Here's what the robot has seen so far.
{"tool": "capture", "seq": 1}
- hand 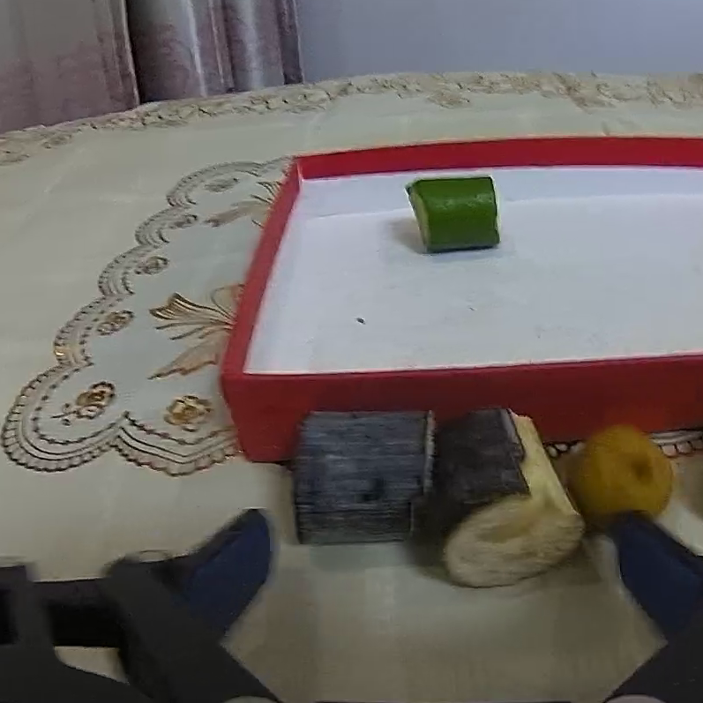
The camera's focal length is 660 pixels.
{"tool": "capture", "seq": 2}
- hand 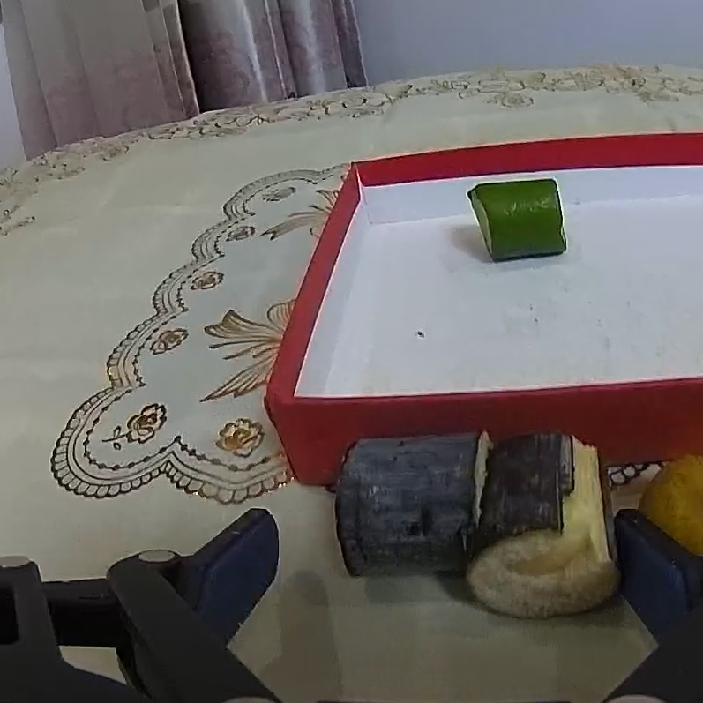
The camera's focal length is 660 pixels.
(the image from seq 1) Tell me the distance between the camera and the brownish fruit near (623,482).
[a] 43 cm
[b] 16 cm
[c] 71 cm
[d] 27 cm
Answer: [b]
